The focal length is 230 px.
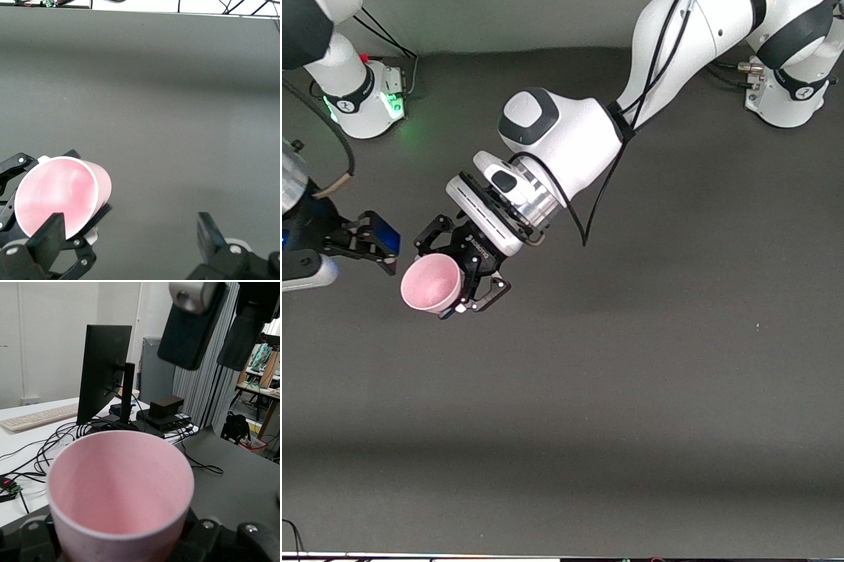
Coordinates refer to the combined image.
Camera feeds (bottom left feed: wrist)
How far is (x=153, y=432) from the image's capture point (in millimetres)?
1069

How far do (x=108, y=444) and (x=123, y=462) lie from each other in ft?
0.055

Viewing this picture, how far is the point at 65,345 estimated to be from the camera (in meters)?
2.335

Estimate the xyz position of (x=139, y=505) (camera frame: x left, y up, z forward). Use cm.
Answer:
(0.0, -5.8, 15.4)

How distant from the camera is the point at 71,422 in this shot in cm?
110.7

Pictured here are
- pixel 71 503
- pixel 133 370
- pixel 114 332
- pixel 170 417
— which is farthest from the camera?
pixel 170 417

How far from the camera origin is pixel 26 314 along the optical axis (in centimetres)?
195.7

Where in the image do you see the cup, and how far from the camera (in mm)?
(119,486), 153 mm

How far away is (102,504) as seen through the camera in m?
0.152

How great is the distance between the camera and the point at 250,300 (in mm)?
214

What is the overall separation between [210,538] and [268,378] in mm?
2798

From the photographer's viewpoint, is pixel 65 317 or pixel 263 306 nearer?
pixel 263 306

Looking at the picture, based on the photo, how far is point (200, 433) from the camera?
3.905ft

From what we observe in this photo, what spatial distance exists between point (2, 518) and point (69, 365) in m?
2.118

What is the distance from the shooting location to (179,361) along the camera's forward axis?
21.5 centimetres

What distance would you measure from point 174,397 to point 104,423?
0.487 metres

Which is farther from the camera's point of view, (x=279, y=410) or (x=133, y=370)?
(x=279, y=410)

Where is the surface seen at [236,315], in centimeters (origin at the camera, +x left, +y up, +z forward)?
(-9.8, 10.9, 23.2)
